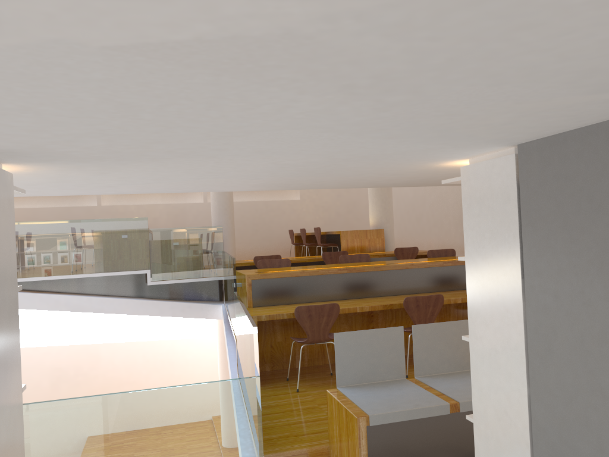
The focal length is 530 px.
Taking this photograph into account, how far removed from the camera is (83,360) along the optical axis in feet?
35.8

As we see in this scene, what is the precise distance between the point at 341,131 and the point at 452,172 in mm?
1362

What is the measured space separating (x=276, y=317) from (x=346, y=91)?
144 inches

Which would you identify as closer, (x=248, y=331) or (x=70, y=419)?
(x=70, y=419)

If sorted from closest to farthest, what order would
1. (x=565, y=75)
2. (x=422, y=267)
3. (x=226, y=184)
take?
(x=565, y=75) < (x=226, y=184) < (x=422, y=267)

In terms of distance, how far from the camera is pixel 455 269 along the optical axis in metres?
5.58

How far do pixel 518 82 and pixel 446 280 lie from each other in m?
4.74

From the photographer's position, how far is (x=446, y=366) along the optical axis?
339 cm

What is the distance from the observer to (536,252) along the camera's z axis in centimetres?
173

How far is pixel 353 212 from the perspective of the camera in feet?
41.1

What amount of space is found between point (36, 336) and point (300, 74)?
1160cm

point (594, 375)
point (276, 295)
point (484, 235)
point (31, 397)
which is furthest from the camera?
point (31, 397)

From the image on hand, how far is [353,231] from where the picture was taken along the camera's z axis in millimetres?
8643

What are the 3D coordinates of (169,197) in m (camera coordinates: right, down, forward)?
(-2.97, -0.68, 11.65)

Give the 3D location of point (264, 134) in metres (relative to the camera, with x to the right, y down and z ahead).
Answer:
(-0.11, -0.25, 1.41)

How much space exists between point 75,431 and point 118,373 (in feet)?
29.7

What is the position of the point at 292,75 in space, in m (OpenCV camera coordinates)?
(-0.02, -0.26, 0.89)

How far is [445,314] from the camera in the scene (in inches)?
216

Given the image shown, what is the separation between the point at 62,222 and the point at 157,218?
4.04 metres

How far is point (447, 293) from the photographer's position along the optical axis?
17.7 ft

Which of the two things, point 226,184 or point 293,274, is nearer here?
point 226,184

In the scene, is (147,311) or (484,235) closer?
(484,235)

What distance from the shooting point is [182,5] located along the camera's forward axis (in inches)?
23.9
